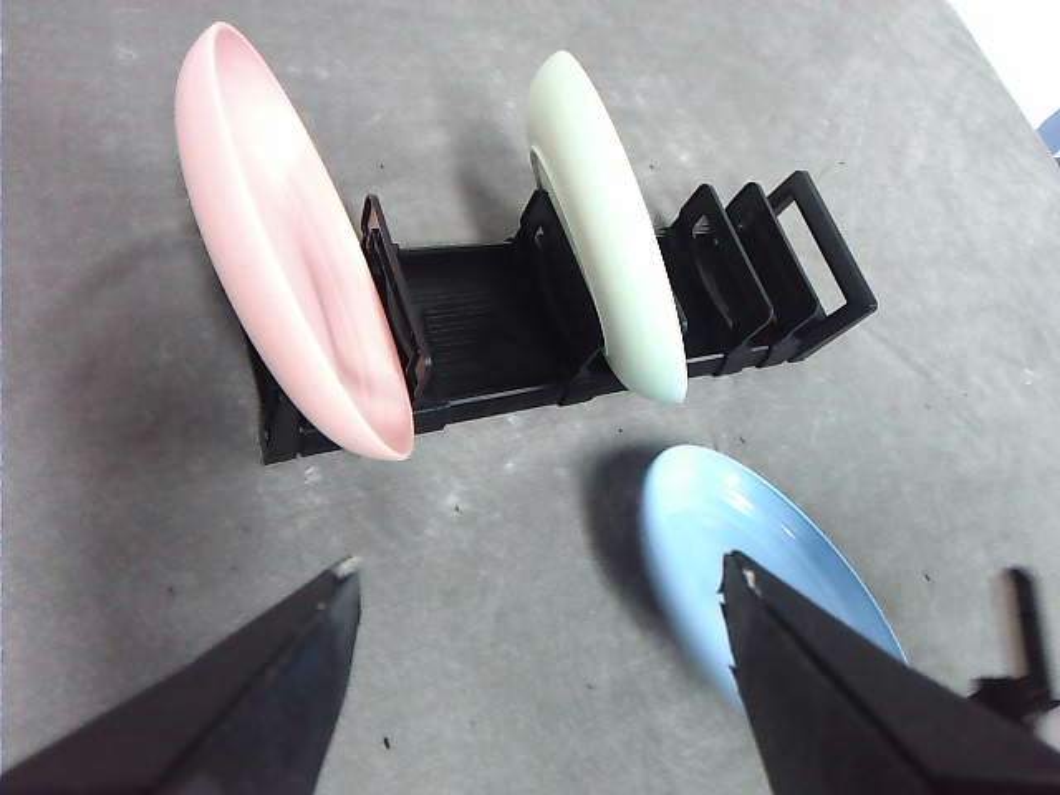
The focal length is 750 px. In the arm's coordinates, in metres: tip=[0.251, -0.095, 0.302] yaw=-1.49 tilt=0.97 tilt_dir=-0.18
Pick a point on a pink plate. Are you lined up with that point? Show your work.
Pink plate: pixel (340, 327)
Going straight down, the gripper lands at: (337, 771)
Gap right in the image ≈ -0.034 m
Gap up in the image ≈ 0.200 m
Image right, in the arm's axes = (cos(yaw), sin(yaw)) = (cos(-1.49), sin(-1.49)) = (0.081, -0.997)
Image up, in the arm's axes = (-sin(yaw), cos(yaw)) = (0.997, 0.081)
Move = gap right × image right + gap up × image up = -0.034 × (0.081, -0.997) + 0.200 × (0.997, 0.081) = (0.197, 0.050) m
New position = tip + move = (0.251, -0.095) + (0.197, 0.050) = (0.448, -0.045) m
Length of the move = √(0.197² + 0.050²) = 0.203 m
Lined up (within 0.02 m)? 0.203 ≥ 0.02, so no
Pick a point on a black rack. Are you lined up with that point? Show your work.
Black rack: pixel (494, 323)
Going straight down, the gripper lands at: (337, 771)
Gap right in the image ≈ 0.060 m
Gap up in the image ≈ 0.259 m
Image right, in the arm's axes = (cos(yaw), sin(yaw)) = (cos(-1.49), sin(-1.49)) = (0.081, -0.997)
Image up, in the arm's axes = (-sin(yaw), cos(yaw)) = (0.997, 0.081)
Move = gap right × image right + gap up × image up = 0.060 × (0.081, -0.997) + 0.259 × (0.997, 0.081) = (0.263, -0.039) m
New position = tip + move = (0.251, -0.095) + (0.263, -0.039) = (0.514, -0.134) m
Length of the move = √(0.263² + (-0.039)²) = 0.266 m
Lined up (within 0.02 m)? 0.266 ≥ 0.02, so no
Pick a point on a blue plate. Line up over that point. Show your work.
Blue plate: pixel (708, 505)
Going straight down, the gripper lands at: (337, 771)
Gap right in the image ≈ 0.210 m
Gap up in the image ≈ 0.159 m
Image right, in the arm's axes = (cos(yaw), sin(yaw)) = (cos(-1.49), sin(-1.49)) = (0.081, -0.997)
Image up, in the arm's axes = (-sin(yaw), cos(yaw)) = (0.997, 0.081)
Move = gap right × image right + gap up × image up = 0.210 × (0.081, -0.997) + 0.159 × (0.997, 0.081) = (0.176, -0.196) m
New position = tip + move = (0.251, -0.095) + (0.176, -0.196) = (0.427, -0.291) m
Length of the move = √(0.176² + (-0.196)²) = 0.263 m
Lined up before the move (within 0.02 m)? 0.263 ≥ 0.02, so no
